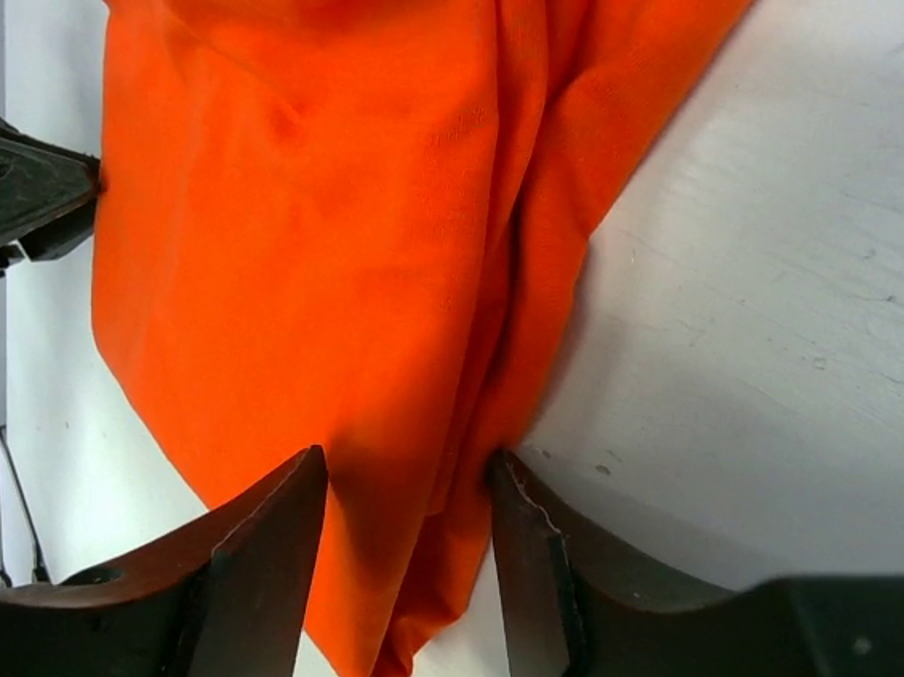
Measured against the claw, the cloth near <357, 196> lies left.
The depth of the cloth near <357, 196> is 5 in.
